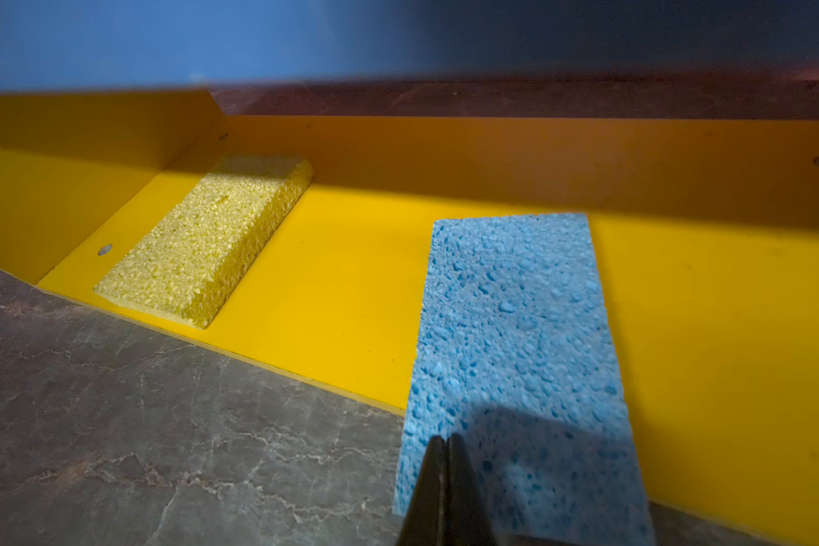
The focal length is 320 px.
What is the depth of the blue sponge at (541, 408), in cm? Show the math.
Real size ≈ 11.9 cm
Opposite edges: (523, 534), (571, 213)
Apparent size = sqrt((571 - 523)^2 + (534 - 213)^2) = 325 px
Distance = focal length * real size / apparent size = 320 * 11.9 / 325 = 11.7 cm
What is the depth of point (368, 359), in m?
0.144
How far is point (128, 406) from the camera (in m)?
0.167
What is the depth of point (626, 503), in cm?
9.0
